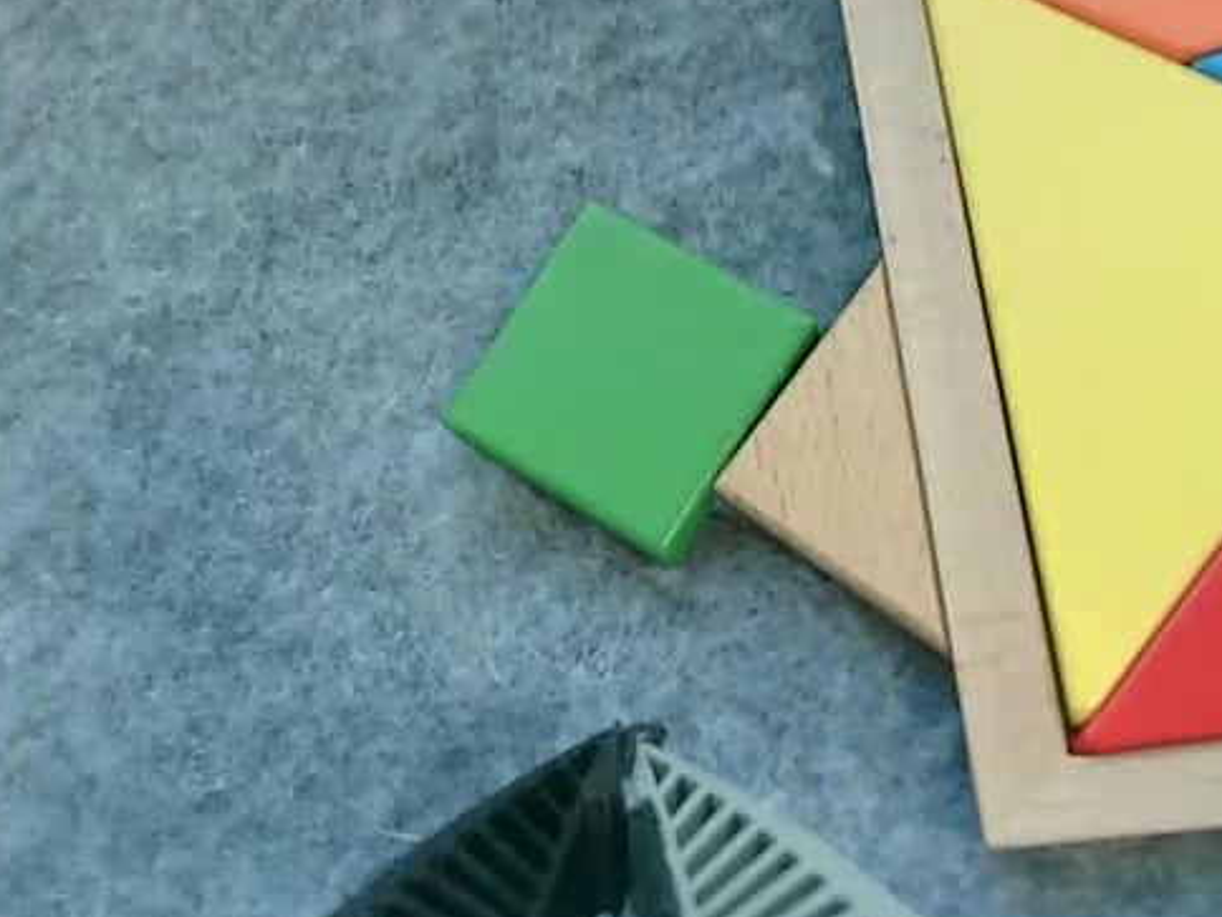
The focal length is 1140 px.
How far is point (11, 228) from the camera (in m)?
0.188
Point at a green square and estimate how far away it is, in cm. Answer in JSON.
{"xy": [632, 377], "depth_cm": 14.0}
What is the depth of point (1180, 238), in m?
0.125
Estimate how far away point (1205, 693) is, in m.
0.118
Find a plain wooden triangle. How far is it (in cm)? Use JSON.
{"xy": [844, 466], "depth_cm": 13.3}
